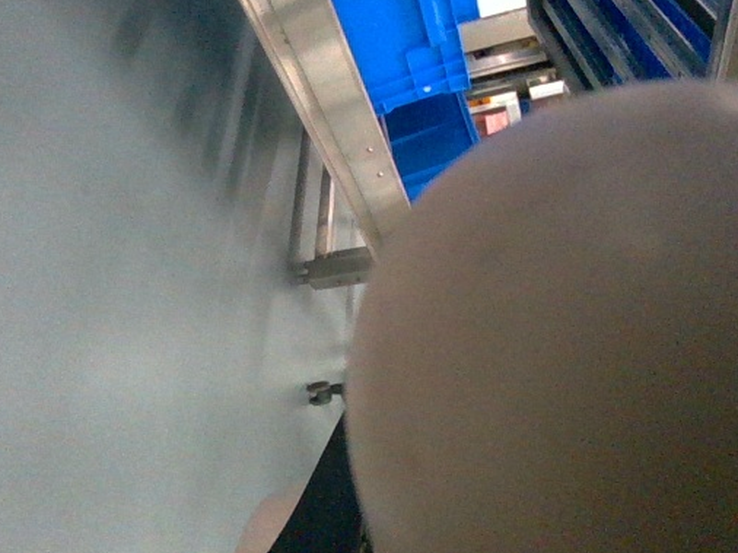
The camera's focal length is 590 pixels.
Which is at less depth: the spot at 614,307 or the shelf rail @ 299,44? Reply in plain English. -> The closer one is the spot at 614,307.
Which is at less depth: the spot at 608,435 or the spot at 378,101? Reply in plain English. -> The closer one is the spot at 608,435.
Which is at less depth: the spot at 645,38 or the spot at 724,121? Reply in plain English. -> The closer one is the spot at 724,121.
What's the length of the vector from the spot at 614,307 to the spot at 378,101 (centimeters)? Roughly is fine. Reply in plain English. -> 86 cm or so.
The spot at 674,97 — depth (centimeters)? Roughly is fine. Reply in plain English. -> The camera is 7 cm from the spot at 674,97.
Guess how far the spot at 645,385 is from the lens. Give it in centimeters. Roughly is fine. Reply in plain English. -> About 6 cm.
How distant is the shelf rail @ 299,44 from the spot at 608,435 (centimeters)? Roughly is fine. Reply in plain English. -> My estimate is 76 cm.
